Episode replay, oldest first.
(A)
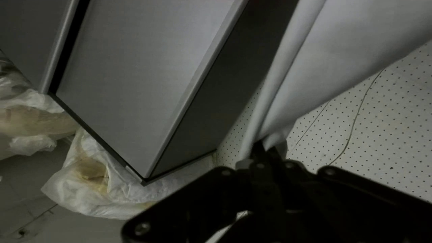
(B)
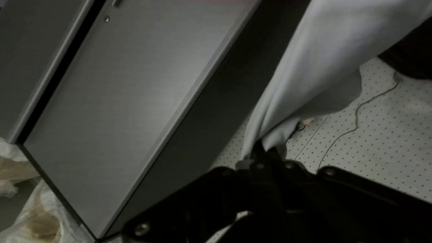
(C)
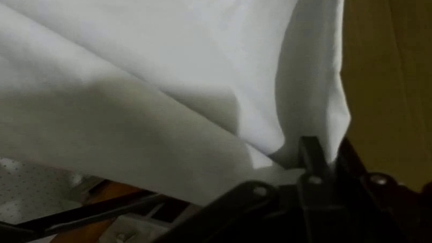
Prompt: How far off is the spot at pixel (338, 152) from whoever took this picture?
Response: ~15.1cm

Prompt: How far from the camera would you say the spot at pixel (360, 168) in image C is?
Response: ~13.5cm

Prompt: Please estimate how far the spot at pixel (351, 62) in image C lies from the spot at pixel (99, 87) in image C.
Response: ~29.0cm

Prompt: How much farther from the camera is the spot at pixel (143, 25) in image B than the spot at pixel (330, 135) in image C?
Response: 56.6cm

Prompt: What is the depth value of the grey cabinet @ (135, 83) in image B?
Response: ~71.3cm

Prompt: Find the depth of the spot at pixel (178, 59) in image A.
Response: ~64.1cm

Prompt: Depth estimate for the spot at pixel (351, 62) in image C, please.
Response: ~38.4cm

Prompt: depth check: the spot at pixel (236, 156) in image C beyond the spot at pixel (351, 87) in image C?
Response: no

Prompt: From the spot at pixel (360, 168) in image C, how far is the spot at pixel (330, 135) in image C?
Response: ~2.0cm

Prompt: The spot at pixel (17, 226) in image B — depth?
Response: ~71.8cm

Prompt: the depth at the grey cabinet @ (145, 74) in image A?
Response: ~69.1cm

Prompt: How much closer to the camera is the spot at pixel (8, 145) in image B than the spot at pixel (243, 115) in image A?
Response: 33.6cm

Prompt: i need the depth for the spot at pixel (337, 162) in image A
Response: ~102.4cm

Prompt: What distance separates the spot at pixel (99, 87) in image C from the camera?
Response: ~16.2cm

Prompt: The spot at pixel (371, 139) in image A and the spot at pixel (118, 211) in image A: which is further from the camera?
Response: the spot at pixel (371, 139) in image A

